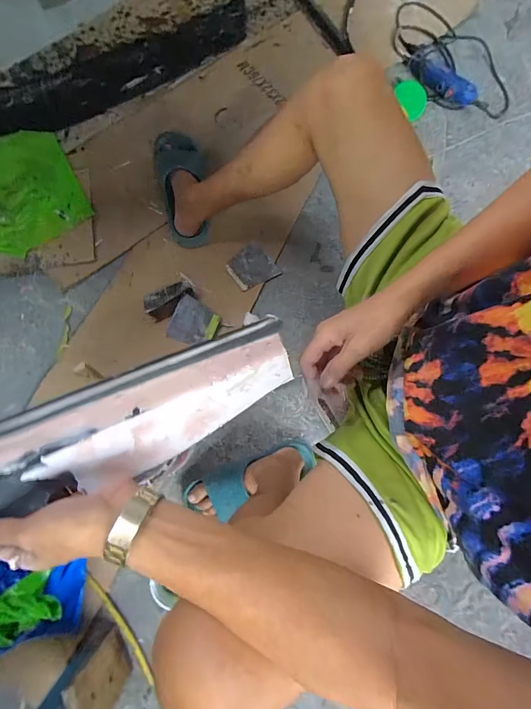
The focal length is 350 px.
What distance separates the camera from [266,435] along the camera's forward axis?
75.1 centimetres

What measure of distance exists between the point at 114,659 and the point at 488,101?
1469 mm

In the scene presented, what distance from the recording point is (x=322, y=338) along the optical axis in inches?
15.03

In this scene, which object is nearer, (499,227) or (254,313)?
(499,227)

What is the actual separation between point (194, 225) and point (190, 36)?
62.4 centimetres

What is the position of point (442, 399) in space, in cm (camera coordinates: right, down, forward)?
(16.6, 4.1, 34.4)

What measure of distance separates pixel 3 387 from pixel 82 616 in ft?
1.543

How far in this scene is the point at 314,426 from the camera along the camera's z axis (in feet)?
2.452

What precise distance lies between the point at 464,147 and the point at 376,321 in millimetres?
832

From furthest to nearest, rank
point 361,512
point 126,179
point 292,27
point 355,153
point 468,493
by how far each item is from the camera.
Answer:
1. point 292,27
2. point 126,179
3. point 355,153
4. point 361,512
5. point 468,493

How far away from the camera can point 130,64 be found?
91.1 cm

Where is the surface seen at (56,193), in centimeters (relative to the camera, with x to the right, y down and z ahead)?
(-50.2, -38.7, 79.6)

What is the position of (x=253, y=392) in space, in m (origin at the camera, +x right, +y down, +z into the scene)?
(-0.013, 0.036, 0.349)

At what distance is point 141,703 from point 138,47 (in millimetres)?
1490

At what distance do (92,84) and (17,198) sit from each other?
1.359 feet

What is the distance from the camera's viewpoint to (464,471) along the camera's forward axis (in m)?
0.310

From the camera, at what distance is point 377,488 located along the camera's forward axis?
0.394 m

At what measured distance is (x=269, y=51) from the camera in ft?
2.988

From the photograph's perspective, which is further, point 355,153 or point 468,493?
point 355,153

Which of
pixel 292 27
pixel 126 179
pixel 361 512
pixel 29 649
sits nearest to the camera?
pixel 361 512

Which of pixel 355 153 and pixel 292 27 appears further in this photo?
pixel 292 27

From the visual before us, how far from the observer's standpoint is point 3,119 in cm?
82.0

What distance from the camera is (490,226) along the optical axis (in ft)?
1.123
